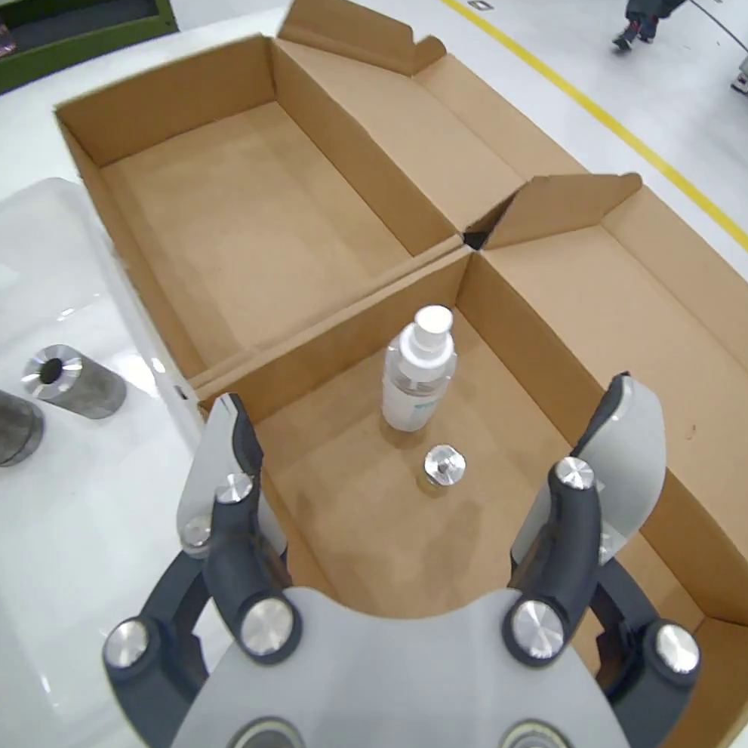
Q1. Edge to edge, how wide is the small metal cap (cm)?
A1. 3.0

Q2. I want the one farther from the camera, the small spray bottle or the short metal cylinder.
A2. short metal cylinder

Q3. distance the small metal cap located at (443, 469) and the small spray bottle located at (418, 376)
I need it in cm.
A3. 9.8

